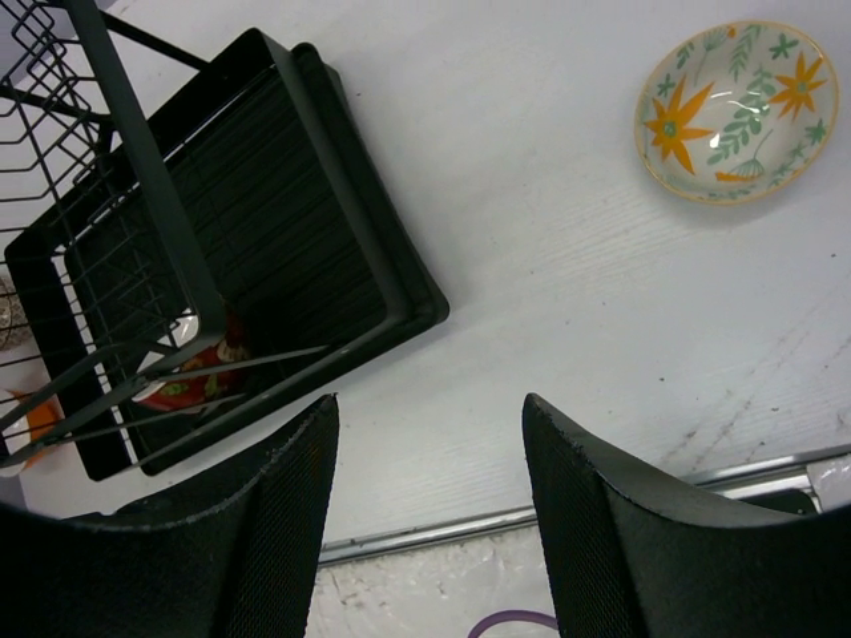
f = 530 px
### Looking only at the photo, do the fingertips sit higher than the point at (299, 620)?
yes

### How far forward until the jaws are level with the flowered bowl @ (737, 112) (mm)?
286 millimeters

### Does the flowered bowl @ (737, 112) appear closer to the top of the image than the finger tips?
yes

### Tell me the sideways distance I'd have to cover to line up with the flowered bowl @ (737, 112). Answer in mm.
224 millimeters to the right

